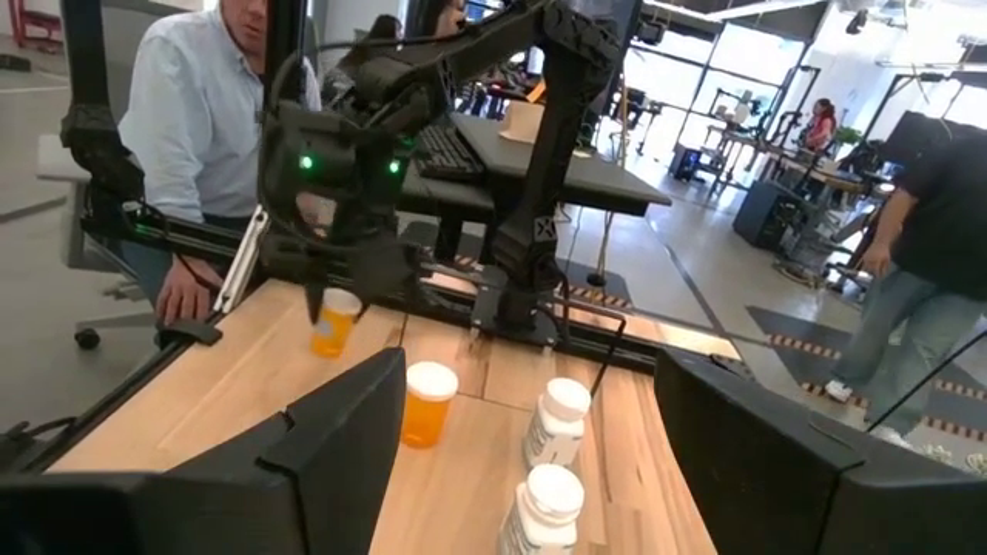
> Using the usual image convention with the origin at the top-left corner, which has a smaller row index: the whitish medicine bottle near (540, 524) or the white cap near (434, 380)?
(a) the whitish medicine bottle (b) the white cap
(b) the white cap
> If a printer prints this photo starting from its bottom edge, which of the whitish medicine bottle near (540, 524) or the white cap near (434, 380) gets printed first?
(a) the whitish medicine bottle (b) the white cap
(a) the whitish medicine bottle
